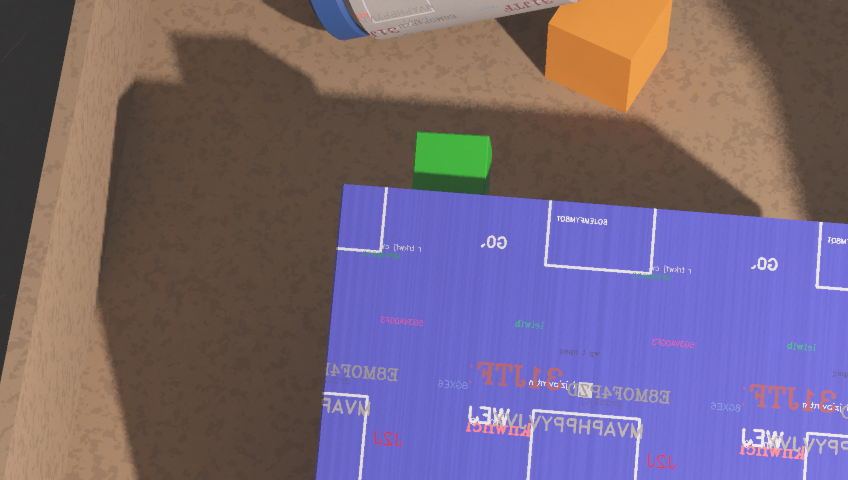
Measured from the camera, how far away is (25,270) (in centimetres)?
109.0

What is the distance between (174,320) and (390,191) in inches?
5.90

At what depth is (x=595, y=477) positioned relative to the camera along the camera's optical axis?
1.086 metres

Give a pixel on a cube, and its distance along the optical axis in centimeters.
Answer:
(607, 47), 124.1 centimeters

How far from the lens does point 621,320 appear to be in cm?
109.6

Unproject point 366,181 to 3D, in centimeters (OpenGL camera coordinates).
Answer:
(-2.5, 2.5, -125.2)

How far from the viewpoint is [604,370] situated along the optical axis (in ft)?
3.586

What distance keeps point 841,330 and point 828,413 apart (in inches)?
1.25

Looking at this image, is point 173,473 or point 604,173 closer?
point 173,473

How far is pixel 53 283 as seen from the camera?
111.4 cm

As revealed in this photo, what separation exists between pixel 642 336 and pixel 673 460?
0.048m

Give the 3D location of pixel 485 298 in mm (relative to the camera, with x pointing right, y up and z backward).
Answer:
(23, -22, -1099)

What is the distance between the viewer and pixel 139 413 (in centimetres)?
119.1

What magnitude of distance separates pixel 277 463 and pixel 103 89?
169 millimetres

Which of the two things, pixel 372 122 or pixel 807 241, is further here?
pixel 372 122

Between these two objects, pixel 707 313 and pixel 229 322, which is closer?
pixel 707 313

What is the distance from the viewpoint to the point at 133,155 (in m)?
1.259

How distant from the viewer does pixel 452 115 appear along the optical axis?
1271 mm
